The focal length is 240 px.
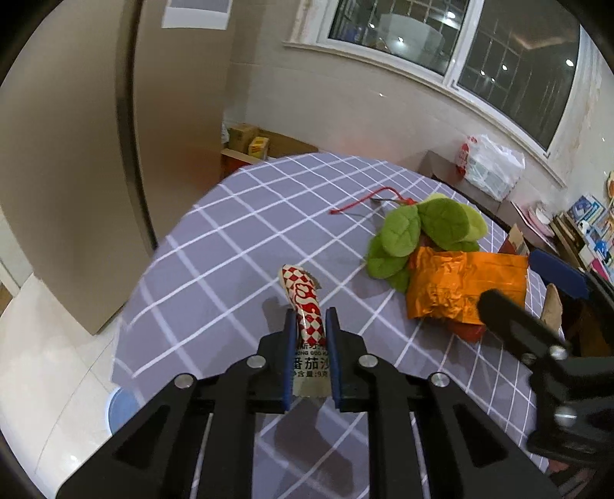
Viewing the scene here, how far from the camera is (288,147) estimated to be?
121.2 cm

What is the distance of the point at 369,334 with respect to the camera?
14.9 cm

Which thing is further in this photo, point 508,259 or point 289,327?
point 508,259

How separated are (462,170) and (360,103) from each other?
0.56 m

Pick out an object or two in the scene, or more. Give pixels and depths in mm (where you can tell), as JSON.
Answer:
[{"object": "red-and-white checked sauce packet", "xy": [304, 303], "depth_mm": 121}, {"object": "blue bin", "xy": [121, 407]}, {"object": "red string", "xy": [365, 198]}, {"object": "grey checked tablecloth", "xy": [230, 245], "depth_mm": 174}, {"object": "tall fridge", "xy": [77, 153]}]

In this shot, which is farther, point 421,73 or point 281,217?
point 421,73

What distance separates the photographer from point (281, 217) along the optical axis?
0.21 meters

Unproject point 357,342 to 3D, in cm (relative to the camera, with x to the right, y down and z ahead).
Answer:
(2.0, 3.6, 9.2)

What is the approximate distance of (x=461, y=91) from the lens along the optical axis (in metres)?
0.73

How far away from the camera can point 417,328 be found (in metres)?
0.16

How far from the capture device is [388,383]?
6.5 cm

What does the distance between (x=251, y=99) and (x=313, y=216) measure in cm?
128.0

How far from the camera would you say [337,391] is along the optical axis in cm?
6.9

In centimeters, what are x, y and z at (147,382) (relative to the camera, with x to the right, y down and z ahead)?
(-8.9, 6.9, 9.3)

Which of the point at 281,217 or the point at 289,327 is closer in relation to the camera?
the point at 289,327

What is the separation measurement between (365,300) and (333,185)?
0.16 m

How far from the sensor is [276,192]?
0.774 feet

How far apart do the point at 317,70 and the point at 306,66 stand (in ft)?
0.20
